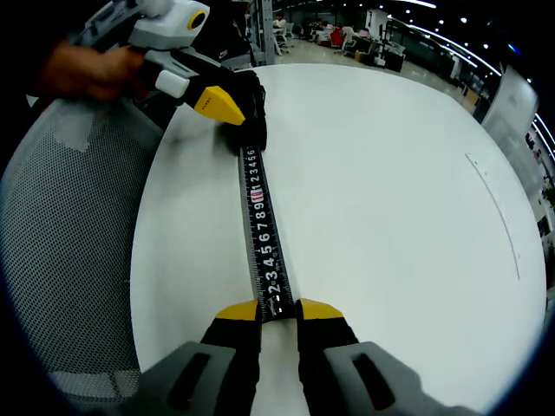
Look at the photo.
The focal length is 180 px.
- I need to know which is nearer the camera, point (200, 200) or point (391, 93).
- point (200, 200)
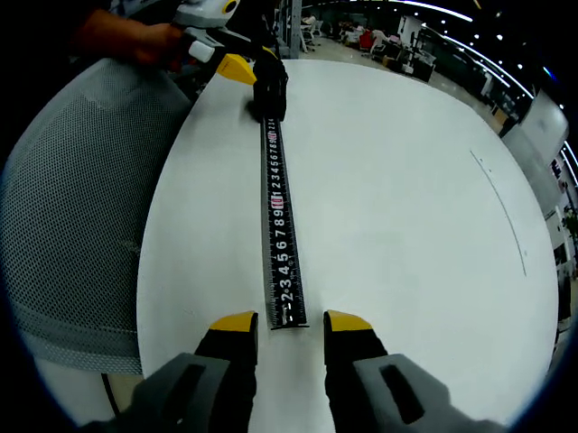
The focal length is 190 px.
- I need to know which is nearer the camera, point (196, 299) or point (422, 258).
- point (196, 299)
